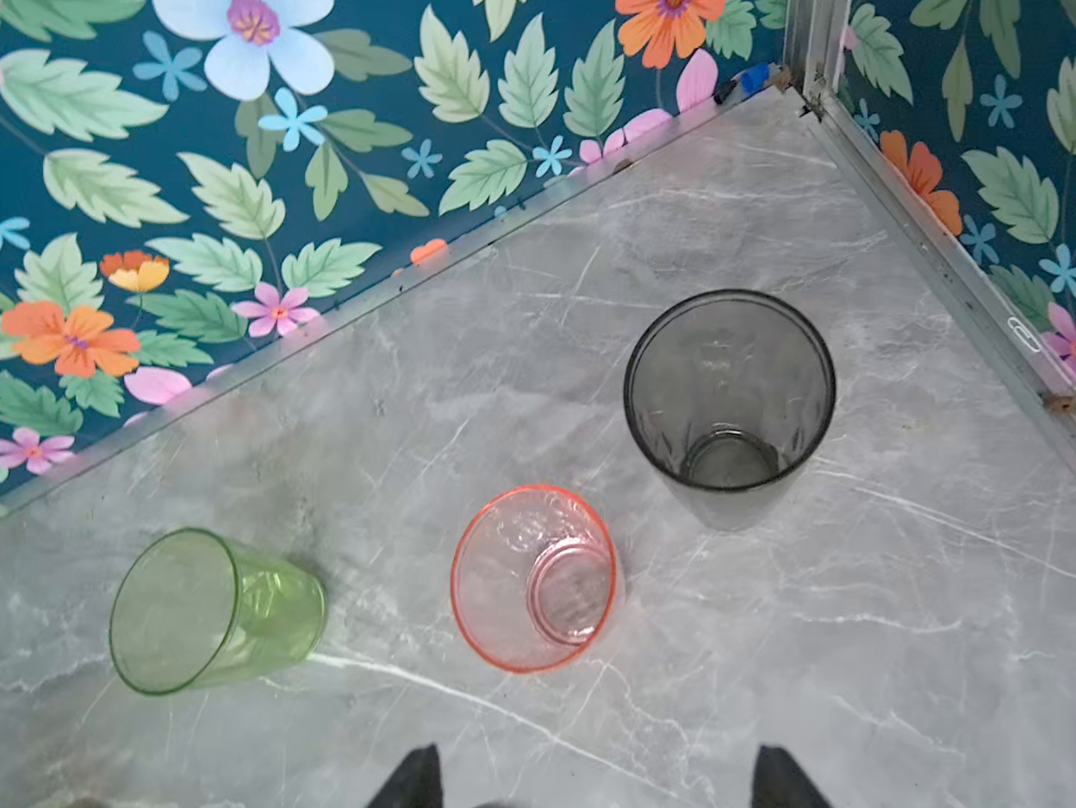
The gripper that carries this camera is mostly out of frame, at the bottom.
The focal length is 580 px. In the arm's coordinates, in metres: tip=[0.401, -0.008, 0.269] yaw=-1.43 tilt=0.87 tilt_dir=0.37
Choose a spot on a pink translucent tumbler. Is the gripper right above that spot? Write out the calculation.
Pink translucent tumbler: pixel (538, 569)
Where the gripper would land: (707, 712)
Error right in the picture ≈ -0.099 m
Error up in the picture ≈ 0.079 m
Picture right, in the arm's axes = (cos(yaw), sin(yaw)) = (cos(-1.43), sin(-1.43)) = (0.140, -0.990)
Picture up, in the arm's axes = (-sin(yaw), cos(yaw)) = (0.990, 0.140)
Move = error right · picture right + error up · picture up = -0.099 · (0.140, -0.990) + 0.079 · (0.990, 0.140) = (0.064, 0.109) m
Goal = tip + move = (0.401, -0.008) + (0.064, 0.109) = (0.465, 0.101) m
Length of the move = √(0.064² + 0.109²) = 0.126 m
Lined up (within 0.02 m)? 0.126 ≥ 0.02, so no
